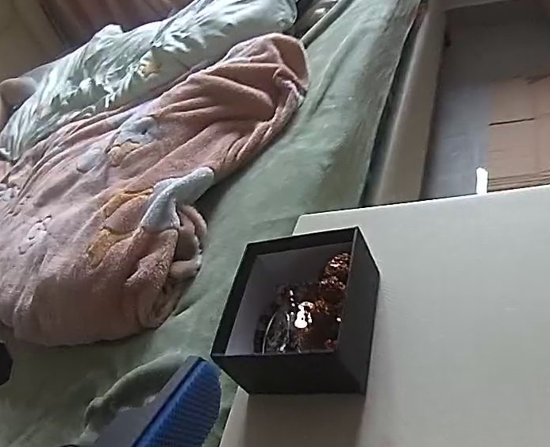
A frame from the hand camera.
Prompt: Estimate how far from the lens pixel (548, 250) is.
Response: 349mm

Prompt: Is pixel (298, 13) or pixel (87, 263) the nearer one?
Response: Pixel (87, 263)

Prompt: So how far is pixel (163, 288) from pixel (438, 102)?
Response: 1165mm

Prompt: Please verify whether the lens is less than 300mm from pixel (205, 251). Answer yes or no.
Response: No

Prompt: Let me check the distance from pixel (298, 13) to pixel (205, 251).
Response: 659mm

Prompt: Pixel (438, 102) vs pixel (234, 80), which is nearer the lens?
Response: Pixel (234, 80)

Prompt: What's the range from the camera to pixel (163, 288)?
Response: 540mm

